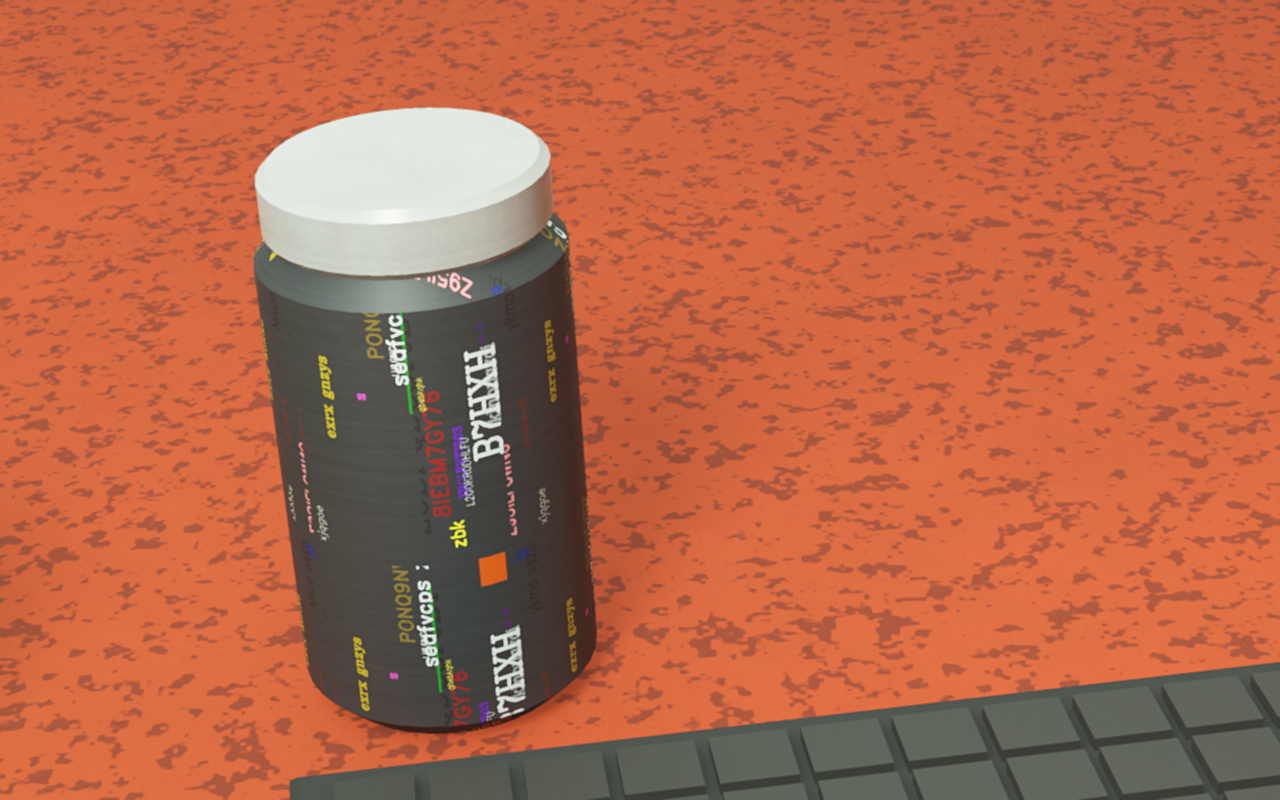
Seen from the camera, the jar at (427, 415) lies at a depth of 50.1cm.
Seen from the camera, the point at (990, 604) lies at a depth of 57.8cm.
Seen from the camera, the point at (349, 312) lies at a depth of 49.2cm.
Seen from the camera, the point at (256, 401) lies at a depth of 69.2cm.
Seen from the camera, the point at (296, 255) lies at a depth of 49.6cm.
Seen from the camera, the point at (725, 153) lies at a depth of 84.1cm.
